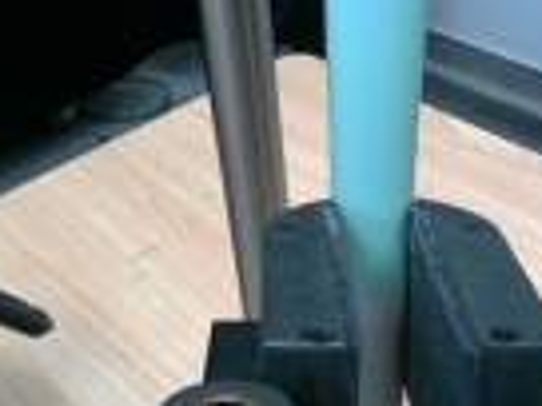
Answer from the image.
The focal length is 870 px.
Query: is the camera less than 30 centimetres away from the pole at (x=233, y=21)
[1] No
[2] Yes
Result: [2] Yes
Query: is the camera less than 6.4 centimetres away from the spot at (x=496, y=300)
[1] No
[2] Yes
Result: [1] No
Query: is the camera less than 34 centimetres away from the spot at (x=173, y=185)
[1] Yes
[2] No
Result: [2] No
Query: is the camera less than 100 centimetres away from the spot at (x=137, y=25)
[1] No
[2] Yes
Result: [1] No
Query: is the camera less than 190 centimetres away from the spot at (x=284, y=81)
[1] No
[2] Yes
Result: [2] Yes
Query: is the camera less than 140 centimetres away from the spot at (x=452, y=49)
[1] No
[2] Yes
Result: [1] No
